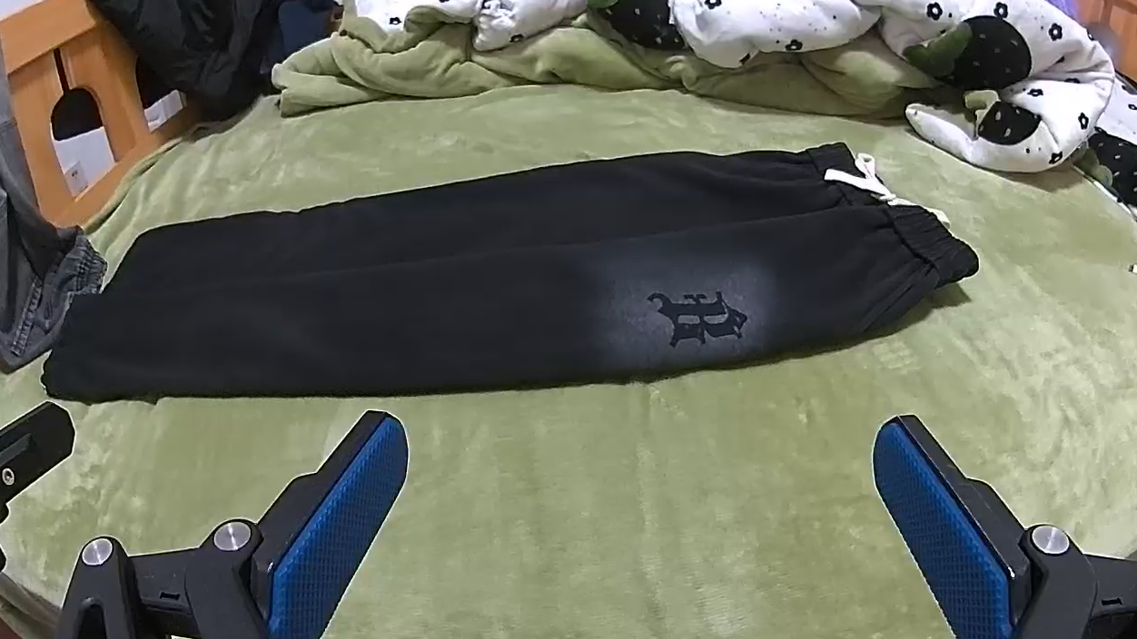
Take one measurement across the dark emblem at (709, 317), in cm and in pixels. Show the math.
True span ≈ 6.2 cm
Endpoints: (668, 319), (747, 317)
Span in the image = √((747 − 668)² + (319 − 317)²) = 79 px
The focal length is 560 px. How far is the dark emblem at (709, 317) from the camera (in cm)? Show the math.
Depth = focal length × true span ÷ span in the image = 560 × 6.2 ÷ 79 = 43.9 cm
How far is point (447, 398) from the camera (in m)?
0.381
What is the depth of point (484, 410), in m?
0.375
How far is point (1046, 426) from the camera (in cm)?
34.1
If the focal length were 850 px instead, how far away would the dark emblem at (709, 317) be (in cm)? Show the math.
Depth = focal length × true span ÷ span in the image = 850 × 6.2 ÷ 79 = 66.7 cm
